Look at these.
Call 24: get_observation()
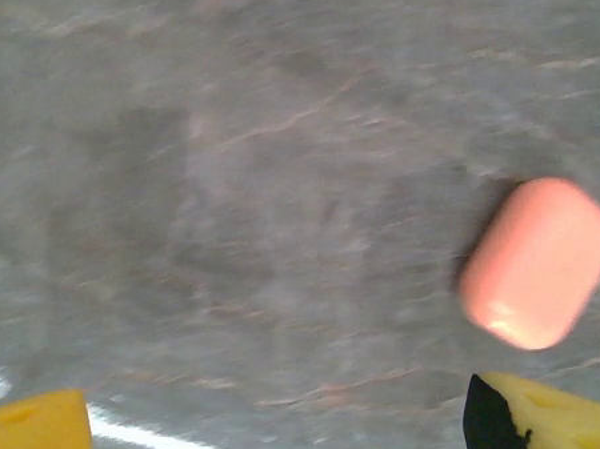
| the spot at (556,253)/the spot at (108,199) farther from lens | spot at (556,253) |
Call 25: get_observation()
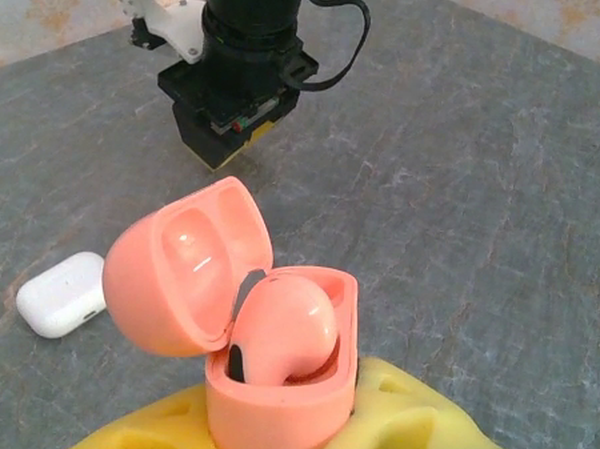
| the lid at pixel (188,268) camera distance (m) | 0.080 |
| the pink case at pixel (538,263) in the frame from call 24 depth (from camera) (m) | 0.187 |
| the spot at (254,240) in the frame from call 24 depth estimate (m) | 0.177 |
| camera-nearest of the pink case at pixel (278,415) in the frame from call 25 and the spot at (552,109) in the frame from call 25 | pink case at pixel (278,415) in the frame from call 25 |
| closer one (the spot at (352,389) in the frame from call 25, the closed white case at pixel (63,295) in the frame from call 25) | spot at (352,389) in the frame from call 25 |
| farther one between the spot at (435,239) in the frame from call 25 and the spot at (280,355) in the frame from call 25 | spot at (435,239) in the frame from call 25 |
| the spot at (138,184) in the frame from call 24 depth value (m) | 0.164 |
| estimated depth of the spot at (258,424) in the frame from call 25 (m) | 0.065 |
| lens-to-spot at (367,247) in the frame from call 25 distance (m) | 0.392 |
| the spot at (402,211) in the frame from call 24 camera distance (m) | 0.191 |
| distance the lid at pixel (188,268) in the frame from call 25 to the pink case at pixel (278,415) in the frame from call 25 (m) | 0.027 |
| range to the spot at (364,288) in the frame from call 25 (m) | 0.366 |
